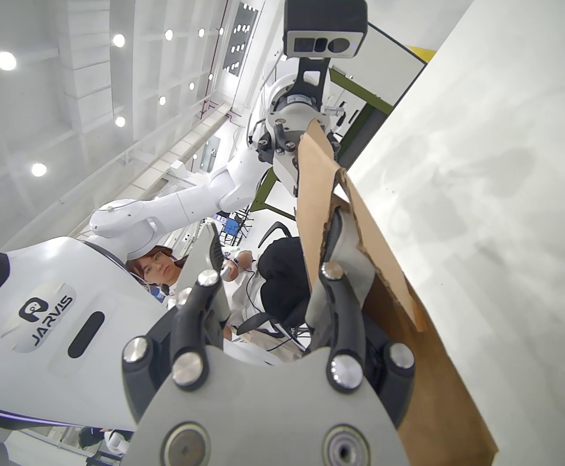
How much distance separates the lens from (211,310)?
7.6cm

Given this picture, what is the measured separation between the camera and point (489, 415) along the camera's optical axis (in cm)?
14.8

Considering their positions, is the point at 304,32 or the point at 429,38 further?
the point at 429,38

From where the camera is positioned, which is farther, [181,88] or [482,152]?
[181,88]

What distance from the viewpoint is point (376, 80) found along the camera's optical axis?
48.56 inches

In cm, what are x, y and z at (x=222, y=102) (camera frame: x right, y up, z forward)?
(-174.0, 344.3, 613.7)

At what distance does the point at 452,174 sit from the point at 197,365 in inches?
13.90

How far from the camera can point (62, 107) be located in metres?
3.269

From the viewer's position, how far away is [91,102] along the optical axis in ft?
11.711

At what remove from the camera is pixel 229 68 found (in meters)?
5.607

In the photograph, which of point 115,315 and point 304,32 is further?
point 115,315

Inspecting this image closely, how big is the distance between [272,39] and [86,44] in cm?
373.8

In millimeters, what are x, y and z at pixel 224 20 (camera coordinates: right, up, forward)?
(-1418, 4934, 4983)

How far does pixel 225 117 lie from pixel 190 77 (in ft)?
4.112

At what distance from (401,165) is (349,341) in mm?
401

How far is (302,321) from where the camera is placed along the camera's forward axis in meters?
0.853

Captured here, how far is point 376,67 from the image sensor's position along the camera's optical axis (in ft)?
3.936
